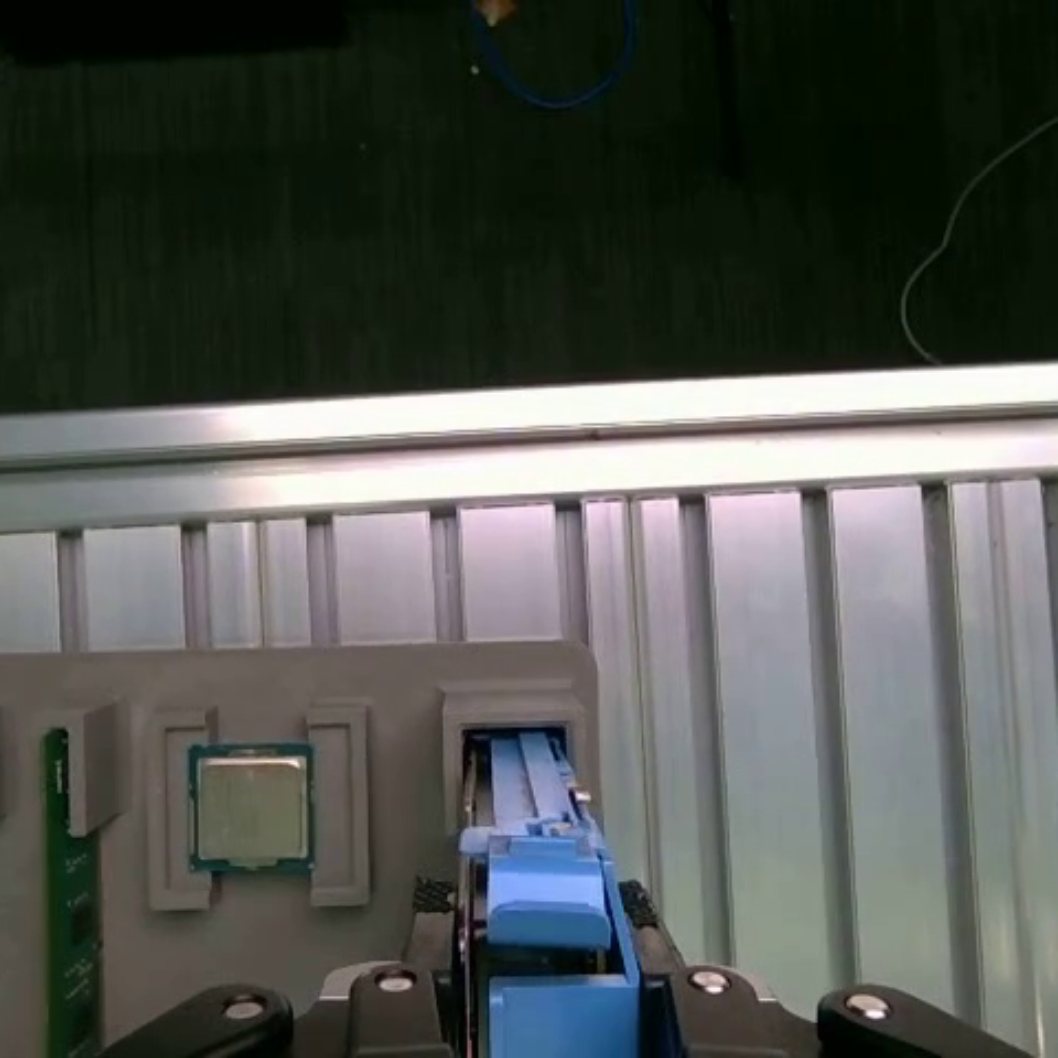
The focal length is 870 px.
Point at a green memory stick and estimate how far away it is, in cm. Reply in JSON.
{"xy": [58, 884], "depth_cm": 24.3}
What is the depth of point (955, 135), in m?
1.13
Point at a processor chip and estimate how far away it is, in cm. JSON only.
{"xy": [250, 805], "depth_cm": 25.4}
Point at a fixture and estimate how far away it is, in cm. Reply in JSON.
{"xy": [20, 684], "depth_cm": 26.4}
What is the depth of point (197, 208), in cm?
108.8
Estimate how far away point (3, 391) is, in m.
1.08
